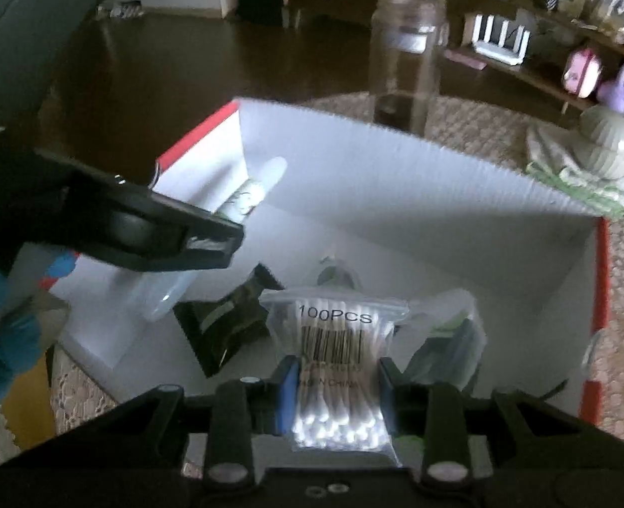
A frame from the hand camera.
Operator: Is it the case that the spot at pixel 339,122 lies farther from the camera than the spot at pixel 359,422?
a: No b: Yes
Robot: b
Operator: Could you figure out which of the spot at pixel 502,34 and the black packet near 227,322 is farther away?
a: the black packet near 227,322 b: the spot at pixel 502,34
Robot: b
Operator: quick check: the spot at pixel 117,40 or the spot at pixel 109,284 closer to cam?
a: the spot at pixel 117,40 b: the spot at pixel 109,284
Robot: b
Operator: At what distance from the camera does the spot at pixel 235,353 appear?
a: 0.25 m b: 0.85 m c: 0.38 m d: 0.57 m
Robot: a
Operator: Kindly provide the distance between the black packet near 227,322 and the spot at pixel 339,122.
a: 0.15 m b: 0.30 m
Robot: a
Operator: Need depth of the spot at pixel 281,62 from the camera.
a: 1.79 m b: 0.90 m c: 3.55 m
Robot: a
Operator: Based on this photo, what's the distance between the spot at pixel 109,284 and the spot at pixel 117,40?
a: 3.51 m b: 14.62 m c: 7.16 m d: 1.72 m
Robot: a
